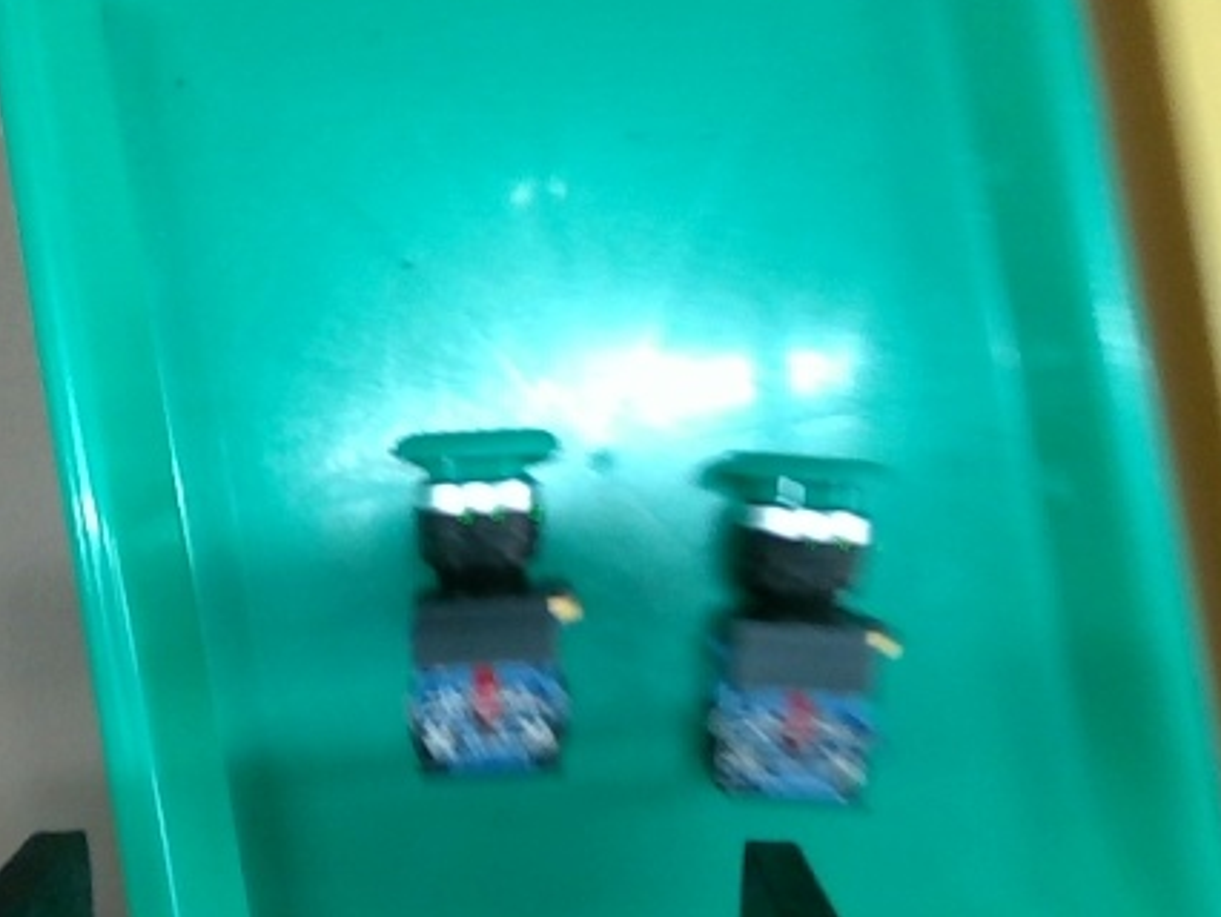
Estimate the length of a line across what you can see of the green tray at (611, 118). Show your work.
Real size ~ 25.1 cm
Opposite edges: (71, 540), (1146, 364)
Size in pixels = sqrt((1146 - 71)**2 + (540 - 364)**2) = 1089 px
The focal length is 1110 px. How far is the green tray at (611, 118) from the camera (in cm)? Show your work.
Depth = focal length * real size / size in pixels = 1110 * 25.1 / 1089 = 25.6 cm
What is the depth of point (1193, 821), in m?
0.25
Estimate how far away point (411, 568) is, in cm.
28.1
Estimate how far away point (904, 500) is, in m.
0.28
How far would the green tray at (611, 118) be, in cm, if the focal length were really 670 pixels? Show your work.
Depth = focal length * real size / size in pixels = 670 * 25.1 / 1089 = 15.4 cm
